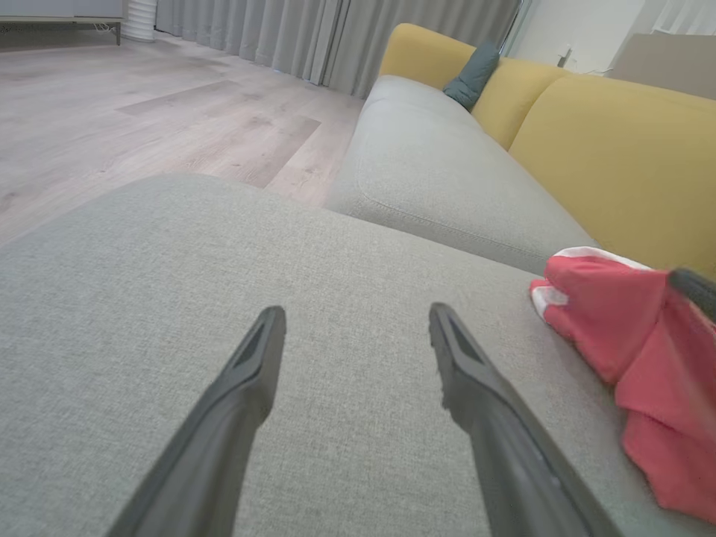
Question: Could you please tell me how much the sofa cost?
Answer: Sorry, the photo can't tell me that.

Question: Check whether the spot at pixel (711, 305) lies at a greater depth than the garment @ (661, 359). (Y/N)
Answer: N

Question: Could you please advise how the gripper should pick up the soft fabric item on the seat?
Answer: Pinch a raised fold of the fabric gently and lift it slowly so it doesn't snag.

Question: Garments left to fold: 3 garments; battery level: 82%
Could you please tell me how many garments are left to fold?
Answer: There are 3 garments left to fold.

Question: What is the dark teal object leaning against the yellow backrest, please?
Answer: A small pillow.

